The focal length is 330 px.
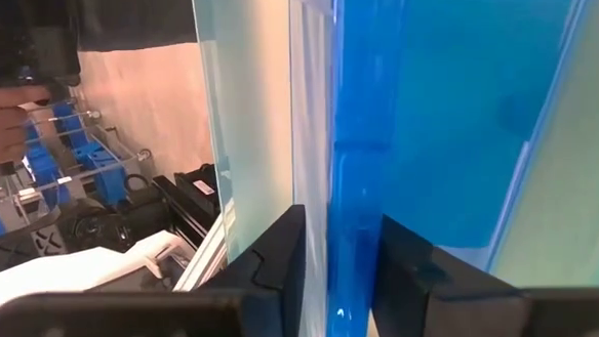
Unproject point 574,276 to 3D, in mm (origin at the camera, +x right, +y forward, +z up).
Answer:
(114, 135, -44)

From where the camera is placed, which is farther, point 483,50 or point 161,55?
point 161,55

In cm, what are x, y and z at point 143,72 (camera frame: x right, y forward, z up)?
(-121.6, 254.9, 74.9)

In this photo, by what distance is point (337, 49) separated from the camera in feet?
0.204

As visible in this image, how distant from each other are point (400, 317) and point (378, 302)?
1.3cm

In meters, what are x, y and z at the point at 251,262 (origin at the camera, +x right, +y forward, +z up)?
(-0.009, 0.065, -0.019)

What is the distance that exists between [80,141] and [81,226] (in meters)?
3.811

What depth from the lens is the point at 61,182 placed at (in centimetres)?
287.8

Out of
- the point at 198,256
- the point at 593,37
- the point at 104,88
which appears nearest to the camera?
the point at 593,37

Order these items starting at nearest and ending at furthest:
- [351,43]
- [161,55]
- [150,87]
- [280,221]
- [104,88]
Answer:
1. [351,43]
2. [280,221]
3. [161,55]
4. [150,87]
5. [104,88]

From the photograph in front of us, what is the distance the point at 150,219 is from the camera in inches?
19.16

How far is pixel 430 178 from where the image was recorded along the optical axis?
0.451ft

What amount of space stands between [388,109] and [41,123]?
4.379m

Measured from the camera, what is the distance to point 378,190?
7.3cm

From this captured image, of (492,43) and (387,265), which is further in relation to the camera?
(492,43)

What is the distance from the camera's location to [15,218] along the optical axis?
8.868ft

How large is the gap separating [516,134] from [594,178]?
3.0cm

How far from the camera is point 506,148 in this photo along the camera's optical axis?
13.2cm

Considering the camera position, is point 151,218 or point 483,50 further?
point 151,218

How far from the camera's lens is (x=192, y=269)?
0.307m

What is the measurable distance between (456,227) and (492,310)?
0.116 metres

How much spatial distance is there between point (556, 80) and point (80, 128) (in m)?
4.332

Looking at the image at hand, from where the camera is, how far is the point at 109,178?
10.029 feet
